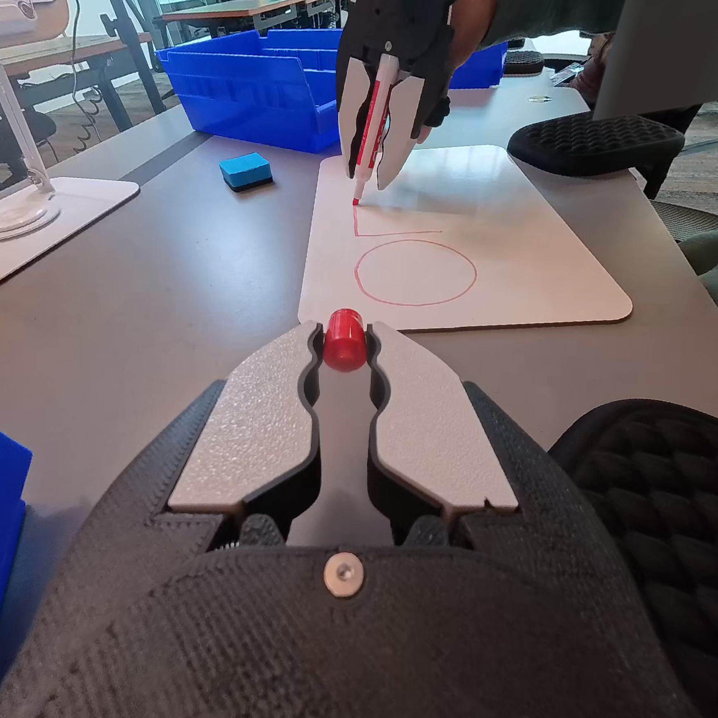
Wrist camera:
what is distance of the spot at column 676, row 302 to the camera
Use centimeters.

about 23.4 centimetres

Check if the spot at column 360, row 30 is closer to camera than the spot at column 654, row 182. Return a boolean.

true

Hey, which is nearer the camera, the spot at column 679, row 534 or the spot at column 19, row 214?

the spot at column 679, row 534

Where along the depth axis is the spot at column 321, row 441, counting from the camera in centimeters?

about 17.8 centimetres

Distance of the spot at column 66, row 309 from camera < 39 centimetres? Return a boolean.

true

